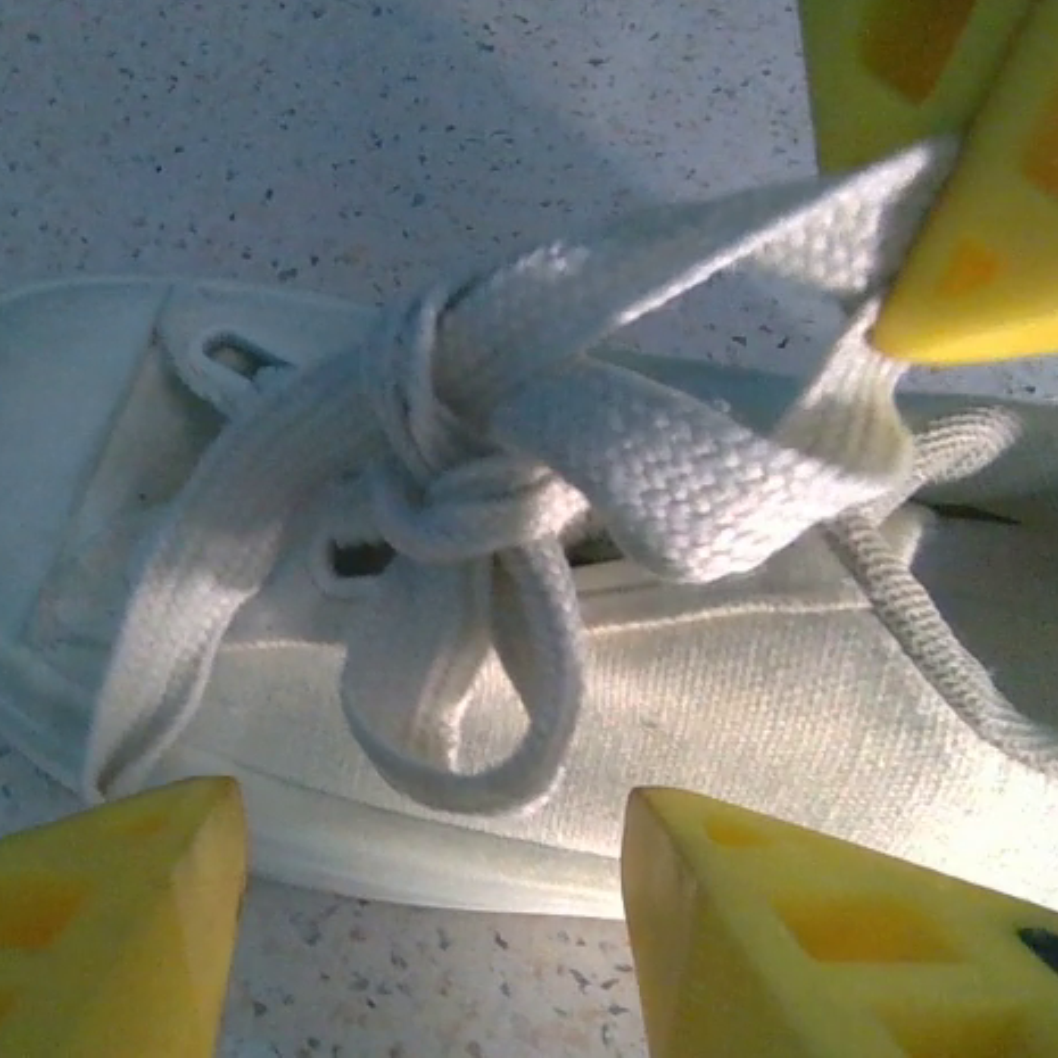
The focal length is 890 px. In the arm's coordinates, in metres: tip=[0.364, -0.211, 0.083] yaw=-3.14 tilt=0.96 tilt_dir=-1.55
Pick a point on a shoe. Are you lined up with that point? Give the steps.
Shoe: at (449, 569)
Going straight down, the gripper lands at: (442, 872)
Offset right in the image ≈ 0.002 m
Offset up in the image ≈ 0.028 m
Image right, in the arm's axes = (cos(yaw), sin(yaw)) = (cos(-3.14), sin(-3.14)) = (-1.000, -0.002)
Image up, in the arm's axes = (-sin(yaw), cos(yaw)) = (0.002, -1.000)
Move = offset right × image right + offset up × image up = 0.002 × (-1.000, -0.002) + 0.028 × (0.002, -1.000) = (-0.002, -0.028) m
Target = tip + move = (0.364, -0.211) + (-0.002, -0.028) = (0.362, -0.239) m
Length of the move = √((-0.002)² + (-0.028)²) = 0.028 m
Lined up (within 0.02 m)? 0.028 ≥ 0.02, so no
